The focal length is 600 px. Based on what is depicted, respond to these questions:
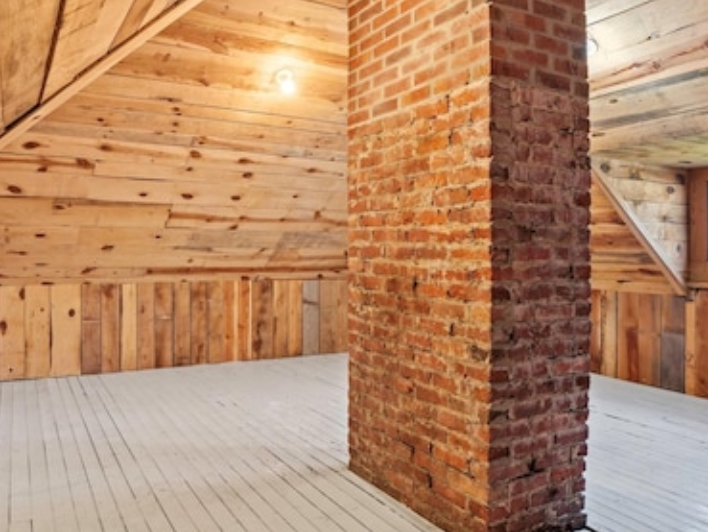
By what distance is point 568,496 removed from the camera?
2316 mm

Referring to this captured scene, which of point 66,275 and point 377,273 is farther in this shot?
point 66,275

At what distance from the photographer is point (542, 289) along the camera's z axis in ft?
7.19

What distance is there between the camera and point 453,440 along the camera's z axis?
2.23 m

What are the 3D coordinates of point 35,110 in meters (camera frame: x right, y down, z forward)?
(-1.62, -0.79, 2.92)

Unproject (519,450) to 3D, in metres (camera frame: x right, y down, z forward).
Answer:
(0.57, 0.64, 2.17)

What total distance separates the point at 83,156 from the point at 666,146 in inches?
144

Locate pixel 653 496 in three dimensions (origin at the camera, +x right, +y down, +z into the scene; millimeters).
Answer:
(1276, 986, 2710)

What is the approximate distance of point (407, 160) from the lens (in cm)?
241

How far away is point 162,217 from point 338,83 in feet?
5.57

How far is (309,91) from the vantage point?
3864mm

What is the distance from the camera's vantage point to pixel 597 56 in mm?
3217

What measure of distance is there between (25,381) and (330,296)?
9.45ft

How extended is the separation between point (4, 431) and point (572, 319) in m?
3.16

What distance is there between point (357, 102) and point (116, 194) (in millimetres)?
2181

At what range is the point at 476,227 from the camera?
82.8 inches

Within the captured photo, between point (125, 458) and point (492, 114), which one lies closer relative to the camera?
point (492, 114)

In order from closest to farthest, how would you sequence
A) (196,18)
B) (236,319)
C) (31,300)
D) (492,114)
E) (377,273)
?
(492,114)
(377,273)
(196,18)
(31,300)
(236,319)

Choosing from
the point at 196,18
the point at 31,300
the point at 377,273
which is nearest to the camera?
the point at 377,273

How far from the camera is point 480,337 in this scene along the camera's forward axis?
2099 mm

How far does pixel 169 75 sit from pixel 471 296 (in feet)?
7.45

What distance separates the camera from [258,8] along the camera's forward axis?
3.25m

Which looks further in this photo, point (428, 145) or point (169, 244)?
point (169, 244)
